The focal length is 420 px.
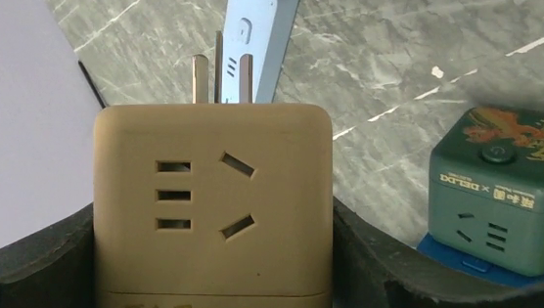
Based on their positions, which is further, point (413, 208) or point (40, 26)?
point (40, 26)

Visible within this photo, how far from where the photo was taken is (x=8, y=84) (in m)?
0.53

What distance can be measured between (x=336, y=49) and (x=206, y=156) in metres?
0.22

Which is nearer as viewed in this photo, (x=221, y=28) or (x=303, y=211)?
(x=303, y=211)

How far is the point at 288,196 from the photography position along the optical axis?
0.10 m

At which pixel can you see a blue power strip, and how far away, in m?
[262, 25], 0.288 m

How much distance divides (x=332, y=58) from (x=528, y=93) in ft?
0.40

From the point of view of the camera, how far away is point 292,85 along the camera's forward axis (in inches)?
13.14

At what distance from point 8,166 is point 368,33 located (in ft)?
1.53

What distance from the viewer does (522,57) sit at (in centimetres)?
21.7

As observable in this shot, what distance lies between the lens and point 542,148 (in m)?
0.20

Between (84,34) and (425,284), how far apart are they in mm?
574

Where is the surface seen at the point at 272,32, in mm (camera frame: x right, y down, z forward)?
(0, -83, 288)

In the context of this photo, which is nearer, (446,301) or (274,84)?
(446,301)

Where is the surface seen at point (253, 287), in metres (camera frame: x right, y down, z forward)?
(-0.004, 0.030, 0.095)

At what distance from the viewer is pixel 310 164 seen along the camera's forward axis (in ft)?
0.31

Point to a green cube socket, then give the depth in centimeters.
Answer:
(507, 192), 18.9 centimeters

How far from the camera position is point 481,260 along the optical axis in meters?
0.22

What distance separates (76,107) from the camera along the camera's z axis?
576 millimetres

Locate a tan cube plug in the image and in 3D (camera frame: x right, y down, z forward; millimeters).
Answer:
[212, 221], at (-13, 15, 94)
